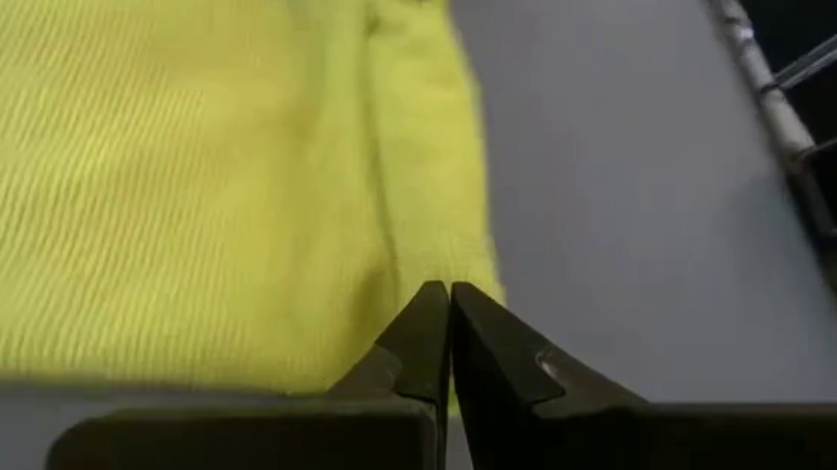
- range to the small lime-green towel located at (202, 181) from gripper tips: 8.0 centimetres
